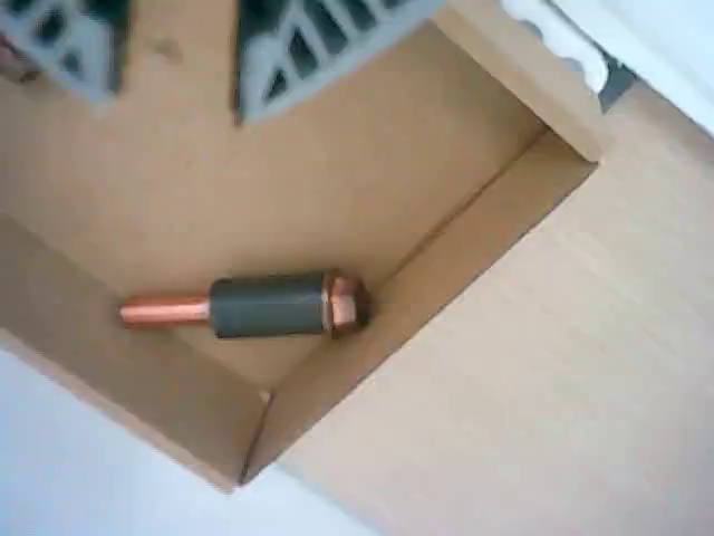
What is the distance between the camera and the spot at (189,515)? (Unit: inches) 10.4 in.
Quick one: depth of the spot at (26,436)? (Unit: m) 0.263 m.
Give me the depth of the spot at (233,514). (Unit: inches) 10.5 in.
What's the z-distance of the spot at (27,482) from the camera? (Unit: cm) 26.1 cm.
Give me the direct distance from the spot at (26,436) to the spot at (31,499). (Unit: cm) 3.2 cm.
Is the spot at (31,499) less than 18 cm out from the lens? No.
